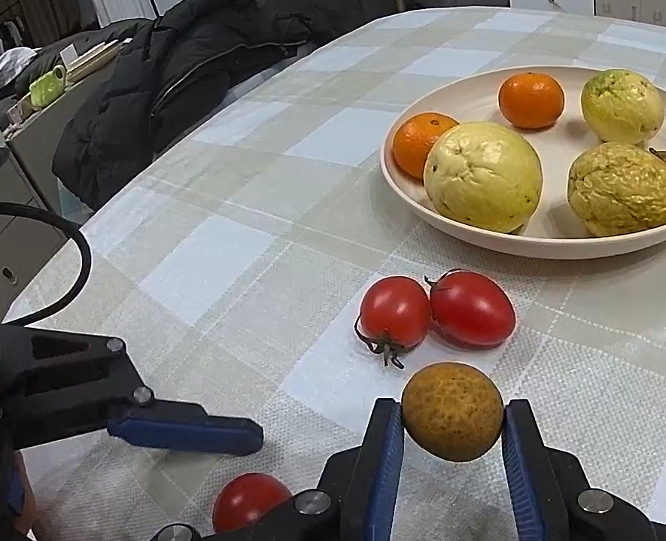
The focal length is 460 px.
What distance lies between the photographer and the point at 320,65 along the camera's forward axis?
19.28 inches

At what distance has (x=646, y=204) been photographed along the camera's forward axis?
0.523 feet

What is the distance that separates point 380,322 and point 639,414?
10.4cm

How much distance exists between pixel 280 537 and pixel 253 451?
10.6cm

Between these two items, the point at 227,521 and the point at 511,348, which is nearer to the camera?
the point at 227,521

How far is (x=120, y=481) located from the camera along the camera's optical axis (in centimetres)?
18.9

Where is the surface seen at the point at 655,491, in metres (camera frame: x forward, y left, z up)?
(0.112, -0.103, -0.074)

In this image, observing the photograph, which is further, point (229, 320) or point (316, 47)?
point (316, 47)

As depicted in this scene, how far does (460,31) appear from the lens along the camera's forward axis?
46.5 cm

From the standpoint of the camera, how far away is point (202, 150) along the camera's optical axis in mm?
412

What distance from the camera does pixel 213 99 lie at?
2.547 ft

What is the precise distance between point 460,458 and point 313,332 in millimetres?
113

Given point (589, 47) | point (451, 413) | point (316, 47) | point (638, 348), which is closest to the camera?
point (451, 413)

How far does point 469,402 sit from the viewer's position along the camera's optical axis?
0.109 meters

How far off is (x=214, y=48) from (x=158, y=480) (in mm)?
788

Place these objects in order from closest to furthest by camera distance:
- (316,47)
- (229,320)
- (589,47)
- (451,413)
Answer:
(451,413) → (229,320) → (589,47) → (316,47)

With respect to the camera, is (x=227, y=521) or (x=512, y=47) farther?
(x=512, y=47)

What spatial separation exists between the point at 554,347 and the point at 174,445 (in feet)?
0.501

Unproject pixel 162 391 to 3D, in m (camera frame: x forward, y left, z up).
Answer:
(0.220, 0.090, -0.058)

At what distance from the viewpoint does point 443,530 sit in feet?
0.438

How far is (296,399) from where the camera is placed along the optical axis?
7.49 inches

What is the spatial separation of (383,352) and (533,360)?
0.061 meters

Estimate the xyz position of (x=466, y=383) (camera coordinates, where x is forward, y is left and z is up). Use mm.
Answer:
(110, -33, -29)
